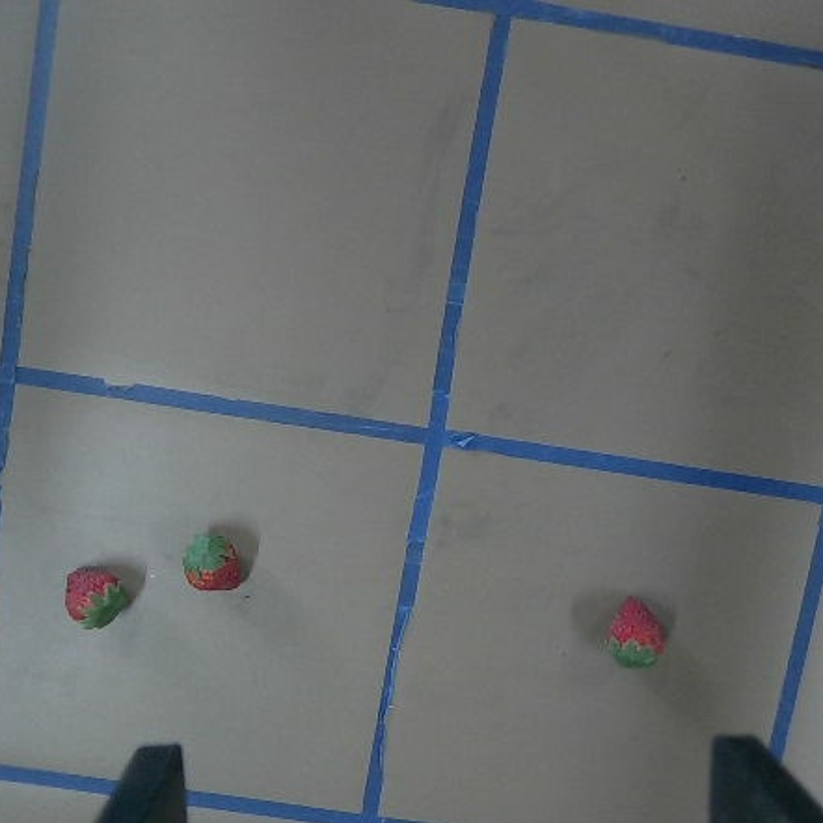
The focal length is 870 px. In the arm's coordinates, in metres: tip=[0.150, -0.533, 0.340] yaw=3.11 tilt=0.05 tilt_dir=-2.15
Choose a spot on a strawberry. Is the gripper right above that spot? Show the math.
Strawberry: pixel (637, 634)
Spot straight below the gripper: (388, 515)
Offset right in the image ≈ 0.138 m
Offset up in the image ≈ -0.068 m
Image right, in the arm's axes = (cos(yaw), sin(yaw)) = (cos(3.11), sin(3.11)) = (-1.000, 0.032)
Image up, in the arm's axes = (-sin(yaw), cos(yaw)) = (-0.032, -1.000)
Move = offset right × image right + offset up × image up = 0.138 × (-1.000, 0.032) + (-0.068) × (-0.032, -1.000) = (-0.136, 0.072) m
New position = tip + move = (0.150, -0.533) + (-0.136, 0.072) = (0.014, -0.461) m
Length of the move = √((-0.136)² + 0.072²) = 0.154 m
Lined up (within 0.02 m)? 0.154 ≥ 0.02, so no
